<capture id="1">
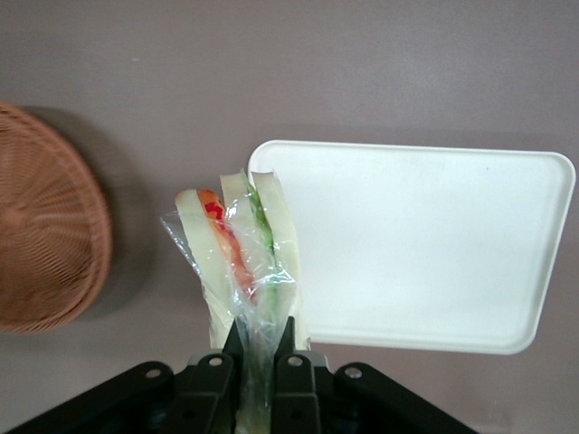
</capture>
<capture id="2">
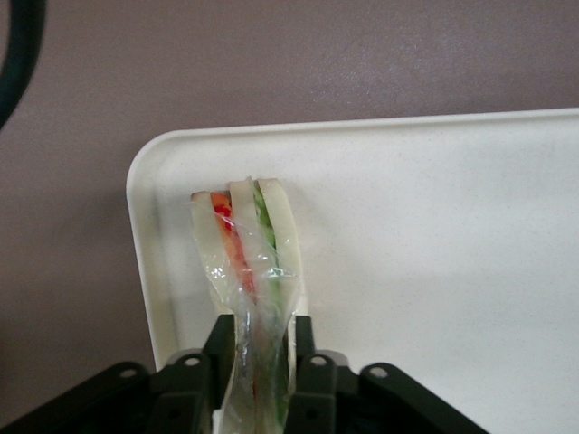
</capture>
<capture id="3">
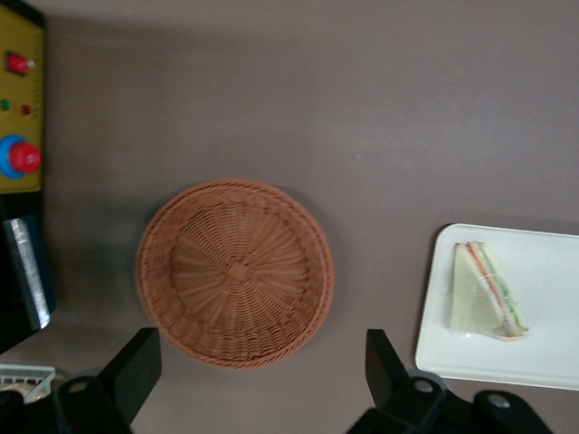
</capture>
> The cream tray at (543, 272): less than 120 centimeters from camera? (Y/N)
Y.
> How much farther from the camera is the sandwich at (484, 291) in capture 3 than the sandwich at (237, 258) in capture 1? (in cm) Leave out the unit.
37.4
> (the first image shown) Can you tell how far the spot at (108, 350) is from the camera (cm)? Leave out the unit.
51.9
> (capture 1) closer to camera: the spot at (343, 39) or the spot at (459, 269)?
spot at (343, 39)
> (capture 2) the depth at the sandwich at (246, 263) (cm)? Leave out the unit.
16.4
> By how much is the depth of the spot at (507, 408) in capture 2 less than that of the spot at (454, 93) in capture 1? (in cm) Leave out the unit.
16.5
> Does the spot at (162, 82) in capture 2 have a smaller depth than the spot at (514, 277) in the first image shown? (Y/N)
Y.
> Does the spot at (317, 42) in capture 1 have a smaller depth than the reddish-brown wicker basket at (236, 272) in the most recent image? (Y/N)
Y.
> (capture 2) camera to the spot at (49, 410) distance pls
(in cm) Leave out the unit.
9.3
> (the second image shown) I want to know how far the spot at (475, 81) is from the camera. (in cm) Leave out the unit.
18.5
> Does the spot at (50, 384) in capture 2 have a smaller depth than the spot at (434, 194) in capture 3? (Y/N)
Y.
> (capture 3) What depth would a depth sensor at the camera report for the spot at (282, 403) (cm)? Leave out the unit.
61.1
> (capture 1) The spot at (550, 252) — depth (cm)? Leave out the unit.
43.3
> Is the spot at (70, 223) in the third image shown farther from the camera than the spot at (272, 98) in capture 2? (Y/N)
Y.
